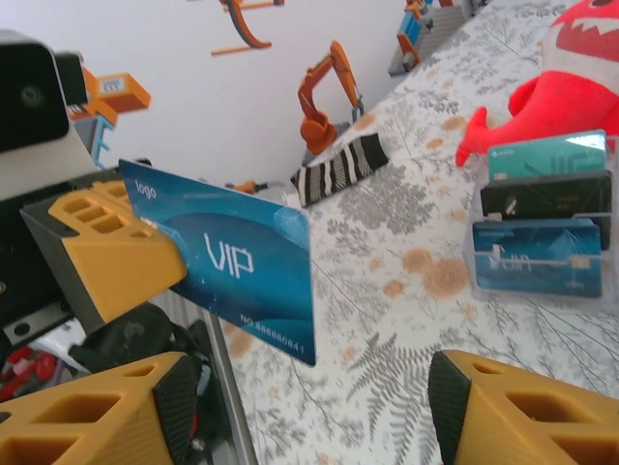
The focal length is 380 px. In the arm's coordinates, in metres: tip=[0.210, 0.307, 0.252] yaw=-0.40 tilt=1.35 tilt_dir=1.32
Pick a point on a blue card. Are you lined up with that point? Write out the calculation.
Blue card: at (237, 266)
Where the gripper would land if it went straight down: below the picture
Gap right in the picture ≈ -0.018 m
Gap up in the picture ≈ 0.033 m
Picture right, in the arm's axes = (cos(yaw), sin(yaw)) = (cos(-0.40), sin(-0.40)) = (0.921, -0.389)
Picture up, in the arm's axes = (-sin(yaw), cos(yaw)) = (0.389, 0.921)
Move = gap right * picture right + gap up * picture up = -0.018 * (0.921, -0.389) + 0.033 * (0.389, 0.921) = (-0.004, 0.037) m
New position = tip + move = (0.210, 0.307) + (-0.004, 0.037) = (0.206, 0.344) m
Distance to move = sqrt((-0.004)^2 + 0.037^2) = 0.037 m
Lined up (within 0.02 m)? 0.037 >= 0.02, so no
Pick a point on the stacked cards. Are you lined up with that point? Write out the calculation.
Stacked cards: at (537, 256)
Where the gripper would land if it went straight down: below the picture
Gap right in the picture ≈ 0.080 m
Gap up in the picture ≈ 0.160 m
Picture right, in the arm's axes = (cos(yaw), sin(yaw)) = (cos(-0.40), sin(-0.40)) = (0.921, -0.389)
Picture up, in the arm's axes = (-sin(yaw), cos(yaw)) = (0.389, 0.921)
Move = gap right * picture right + gap up * picture up = 0.080 * (0.921, -0.389) + 0.160 * (0.389, 0.921) = (0.136, 0.116) m
New position = tip + move = (0.210, 0.307) + (0.136, 0.116) = (0.346, 0.423) m
Distance to move = sqrt(0.136^2 + 0.116^2) = 0.179 m
Lined up (within 0.02 m)? 0.179 >= 0.02, so no
